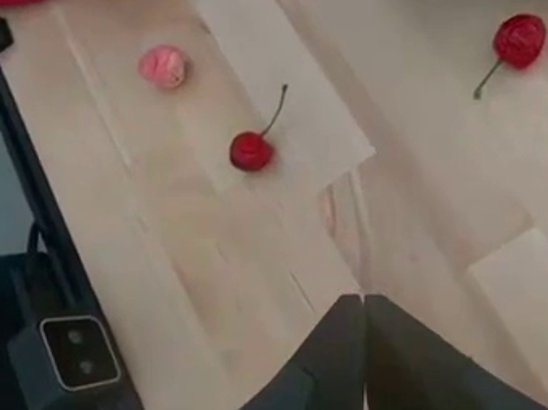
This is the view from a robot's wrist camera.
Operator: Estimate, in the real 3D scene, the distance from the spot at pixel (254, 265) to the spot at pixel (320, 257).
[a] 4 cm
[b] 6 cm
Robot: a
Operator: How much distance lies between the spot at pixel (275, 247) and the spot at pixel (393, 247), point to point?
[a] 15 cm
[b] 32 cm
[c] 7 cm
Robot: c
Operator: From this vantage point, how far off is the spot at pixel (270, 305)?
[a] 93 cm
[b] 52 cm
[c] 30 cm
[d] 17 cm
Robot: c
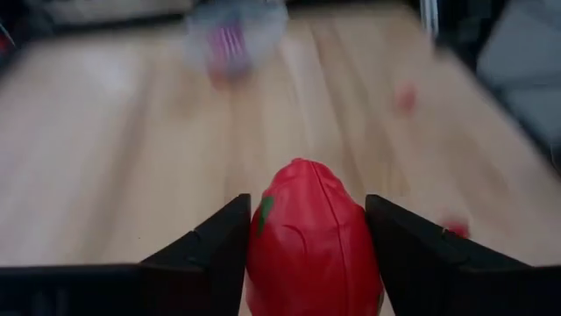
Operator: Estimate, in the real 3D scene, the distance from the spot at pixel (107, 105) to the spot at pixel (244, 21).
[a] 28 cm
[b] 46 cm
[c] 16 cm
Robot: a
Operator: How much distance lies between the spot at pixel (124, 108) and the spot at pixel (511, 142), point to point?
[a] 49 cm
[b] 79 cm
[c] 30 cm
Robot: a
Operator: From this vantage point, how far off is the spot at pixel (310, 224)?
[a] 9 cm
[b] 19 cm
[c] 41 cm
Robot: a
